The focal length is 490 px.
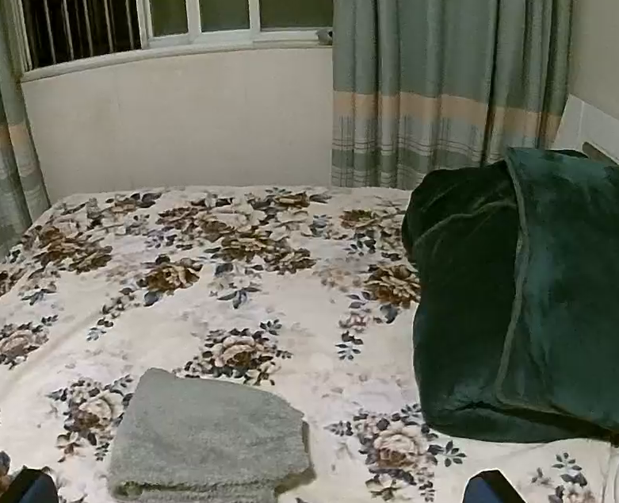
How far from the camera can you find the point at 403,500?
2.325 feet

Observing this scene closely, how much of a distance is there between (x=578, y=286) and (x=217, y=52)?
58.42 inches

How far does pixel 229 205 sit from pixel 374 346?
80.5 cm

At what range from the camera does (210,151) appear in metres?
1.930

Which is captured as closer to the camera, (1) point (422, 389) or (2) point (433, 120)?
(1) point (422, 389)

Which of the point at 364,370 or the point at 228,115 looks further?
the point at 228,115

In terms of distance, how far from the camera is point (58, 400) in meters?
0.872

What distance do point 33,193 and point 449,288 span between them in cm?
184.2

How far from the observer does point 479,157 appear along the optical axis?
183.2 centimetres

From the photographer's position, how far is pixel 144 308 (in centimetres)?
115.0

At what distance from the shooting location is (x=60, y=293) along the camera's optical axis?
1.227m

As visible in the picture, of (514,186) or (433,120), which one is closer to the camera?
(514,186)

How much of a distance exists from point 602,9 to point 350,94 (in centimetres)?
101.3

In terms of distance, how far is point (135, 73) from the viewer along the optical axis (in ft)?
5.867

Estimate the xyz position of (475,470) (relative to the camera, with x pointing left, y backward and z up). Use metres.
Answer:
(-0.295, -0.756, -0.363)

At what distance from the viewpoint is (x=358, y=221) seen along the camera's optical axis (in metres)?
1.531

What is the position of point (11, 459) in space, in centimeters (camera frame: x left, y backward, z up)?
(54.7, -73.0, -37.0)

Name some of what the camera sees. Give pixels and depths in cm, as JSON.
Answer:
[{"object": "dark green blanket", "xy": [552, 299], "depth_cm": 79.9}]
